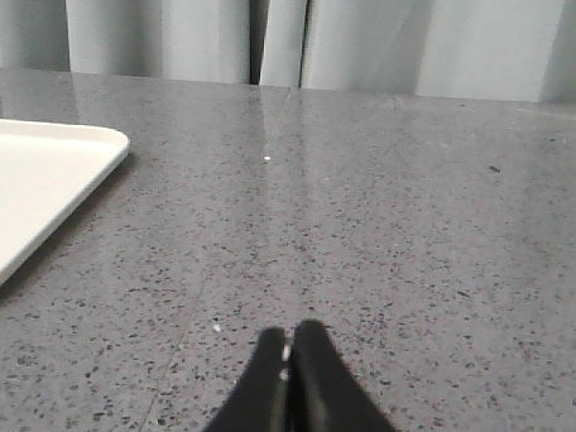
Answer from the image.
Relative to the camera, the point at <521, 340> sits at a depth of eleven inches.
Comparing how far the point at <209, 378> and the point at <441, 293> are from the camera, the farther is the point at <441, 293>.
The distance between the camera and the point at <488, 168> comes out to eighteen inches.
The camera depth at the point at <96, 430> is eight inches.
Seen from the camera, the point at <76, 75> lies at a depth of twenty-five inches.
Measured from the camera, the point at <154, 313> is eleven inches away.
